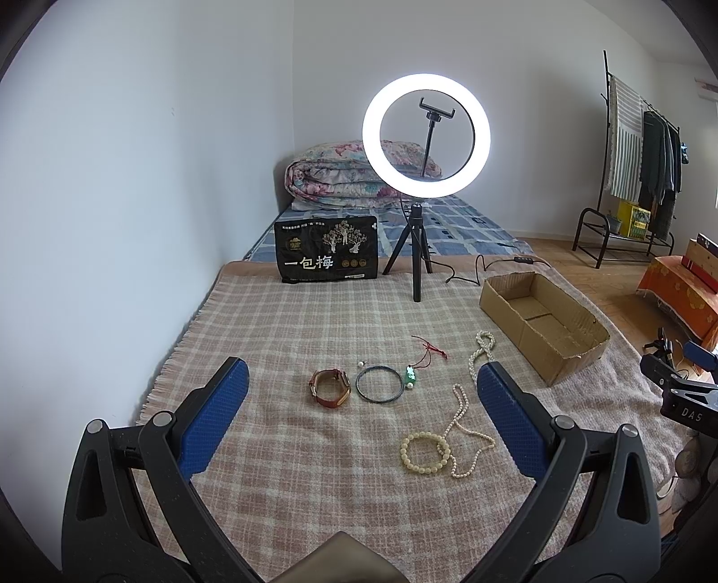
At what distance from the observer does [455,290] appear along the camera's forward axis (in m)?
0.614

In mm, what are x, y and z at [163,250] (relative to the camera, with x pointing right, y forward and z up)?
(-370, 422, 60)

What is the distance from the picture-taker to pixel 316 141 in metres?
1.570

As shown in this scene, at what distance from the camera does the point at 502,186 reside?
67.98 inches

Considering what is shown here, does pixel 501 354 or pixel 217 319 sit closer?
pixel 501 354

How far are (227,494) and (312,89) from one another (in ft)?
6.122

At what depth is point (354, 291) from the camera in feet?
2.026

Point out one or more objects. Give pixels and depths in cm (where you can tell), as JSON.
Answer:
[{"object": "brown watch", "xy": [330, 387], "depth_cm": 38.1}, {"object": "thin pearl necklace", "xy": [467, 431]}, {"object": "black snack bag", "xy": [326, 254], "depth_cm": 63.0}, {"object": "dark bangle", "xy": [379, 384]}, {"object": "cream bead bracelet", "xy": [424, 452]}, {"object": "plaid blanket", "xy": [292, 323], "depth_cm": 51.0}]

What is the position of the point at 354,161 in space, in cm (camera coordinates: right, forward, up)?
(-2.5, 116.6, 54.8)

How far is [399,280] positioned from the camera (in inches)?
25.95

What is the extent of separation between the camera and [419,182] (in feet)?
1.726

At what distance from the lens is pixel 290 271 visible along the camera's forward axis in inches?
24.91

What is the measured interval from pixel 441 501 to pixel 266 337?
385mm

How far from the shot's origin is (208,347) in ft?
1.438

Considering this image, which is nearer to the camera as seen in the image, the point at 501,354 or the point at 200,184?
the point at 501,354

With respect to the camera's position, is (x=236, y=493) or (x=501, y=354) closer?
(x=236, y=493)

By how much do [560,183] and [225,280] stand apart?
232.7 centimetres

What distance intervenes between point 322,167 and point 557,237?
1.991 metres
